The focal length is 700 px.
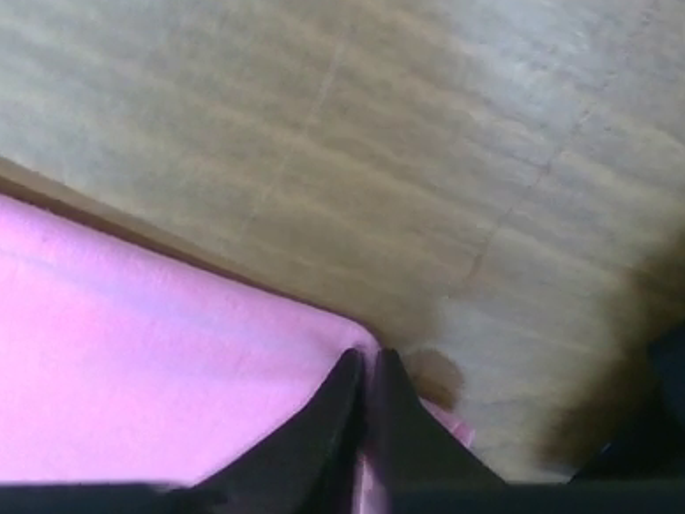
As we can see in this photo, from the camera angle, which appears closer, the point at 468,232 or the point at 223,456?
the point at 468,232

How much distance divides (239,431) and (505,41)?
10.2 cm

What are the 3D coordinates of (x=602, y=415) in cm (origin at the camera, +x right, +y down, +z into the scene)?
(6.2, 3.8, 16.1)

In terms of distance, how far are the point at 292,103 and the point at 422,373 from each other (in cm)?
6.6

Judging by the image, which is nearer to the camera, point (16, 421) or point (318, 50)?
point (318, 50)

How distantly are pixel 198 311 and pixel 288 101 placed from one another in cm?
4.8

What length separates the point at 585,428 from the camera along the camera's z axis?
162mm

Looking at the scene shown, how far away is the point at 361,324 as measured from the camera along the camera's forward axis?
151 millimetres

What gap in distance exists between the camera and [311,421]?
10.3 cm

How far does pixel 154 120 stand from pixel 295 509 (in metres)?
0.089

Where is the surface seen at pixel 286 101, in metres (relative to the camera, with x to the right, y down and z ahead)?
(-0.010, -0.029, 0.133)

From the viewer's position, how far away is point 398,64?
0.130 meters

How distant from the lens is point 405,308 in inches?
5.90

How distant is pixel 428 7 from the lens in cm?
12.6

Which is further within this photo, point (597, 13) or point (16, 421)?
point (16, 421)

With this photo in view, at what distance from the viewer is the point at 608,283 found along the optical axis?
14.7cm

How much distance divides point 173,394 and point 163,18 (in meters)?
0.079

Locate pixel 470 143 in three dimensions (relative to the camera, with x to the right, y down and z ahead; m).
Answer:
(0.025, -0.022, 0.136)

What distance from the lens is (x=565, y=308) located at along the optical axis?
5.89 inches

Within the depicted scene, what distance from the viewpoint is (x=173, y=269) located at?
0.476 feet
